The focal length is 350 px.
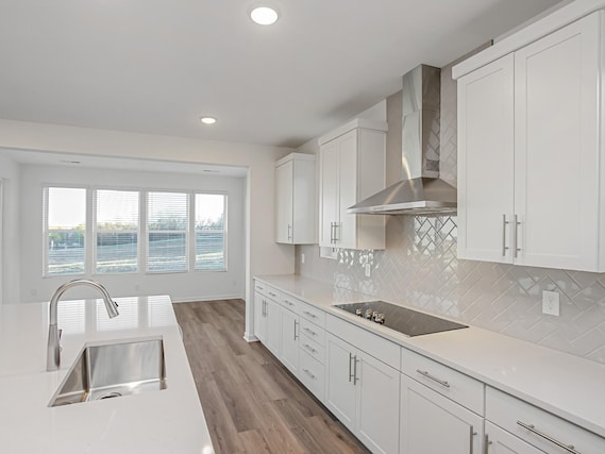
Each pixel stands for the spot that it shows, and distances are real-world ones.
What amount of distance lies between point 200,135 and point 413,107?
2639 mm

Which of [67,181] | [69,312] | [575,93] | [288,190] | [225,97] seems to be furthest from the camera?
[67,181]

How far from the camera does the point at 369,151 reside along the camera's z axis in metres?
3.05

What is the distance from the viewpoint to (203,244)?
7.37 meters

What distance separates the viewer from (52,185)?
6.20m

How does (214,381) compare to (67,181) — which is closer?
(214,381)

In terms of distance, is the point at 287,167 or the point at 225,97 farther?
the point at 287,167

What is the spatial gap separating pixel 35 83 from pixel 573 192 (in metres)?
3.59

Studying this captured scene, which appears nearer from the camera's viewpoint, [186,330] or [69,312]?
[69,312]

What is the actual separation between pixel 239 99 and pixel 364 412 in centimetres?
266

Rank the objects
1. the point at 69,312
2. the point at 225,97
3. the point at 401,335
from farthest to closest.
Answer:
the point at 225,97
the point at 69,312
the point at 401,335

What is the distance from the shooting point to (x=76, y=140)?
12.5 ft

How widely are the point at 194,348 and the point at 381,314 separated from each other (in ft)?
9.25

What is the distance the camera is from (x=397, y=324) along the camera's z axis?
2306 mm

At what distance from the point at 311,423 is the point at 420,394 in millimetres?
1181

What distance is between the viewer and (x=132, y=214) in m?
6.82

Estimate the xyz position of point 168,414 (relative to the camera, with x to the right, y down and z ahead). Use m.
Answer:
(-0.42, 0.59, 1.11)

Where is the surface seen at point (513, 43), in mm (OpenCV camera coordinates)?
(1008, -882, 1712)

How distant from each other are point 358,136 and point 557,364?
6.80 feet

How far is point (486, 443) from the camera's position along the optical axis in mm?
1497

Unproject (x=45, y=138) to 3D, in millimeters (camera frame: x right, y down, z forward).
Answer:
(-2742, -940, 3703)

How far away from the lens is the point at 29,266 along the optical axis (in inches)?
240

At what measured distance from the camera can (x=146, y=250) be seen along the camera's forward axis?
689cm
